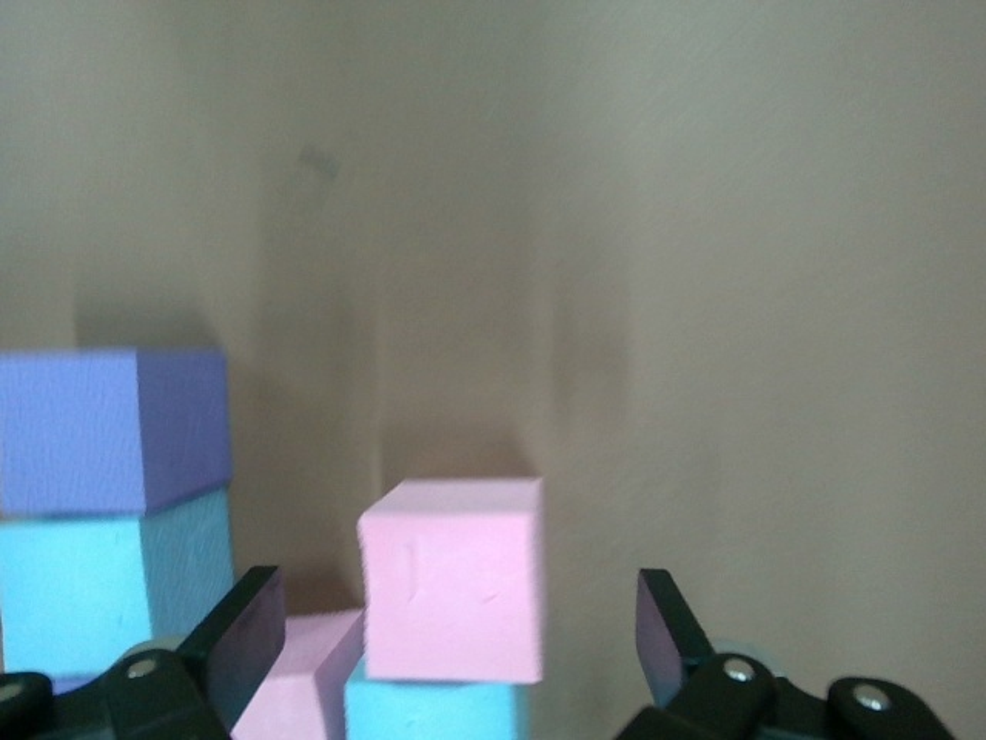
Q: To check whether a tray fits between them, you run a ruler from the purple block located at (108, 430) toward the pink block located at (453, 563). Which way in the picture does it point, left or right?
A: right
Q: From the wrist camera's view, which side of the purple block located at (108, 430) faces away from the gripper: left or right?
A: left
Q: After mirroring the image left-to-right, which would appear higher, the purple block located at (108, 430) or the pink block located at (453, 563)?
A: the purple block
Q: Ranking the objects by how close they appear to the image's bottom edge, closest first, does the pink block located at (453, 563) rank above the purple block located at (108, 430)?
A: yes
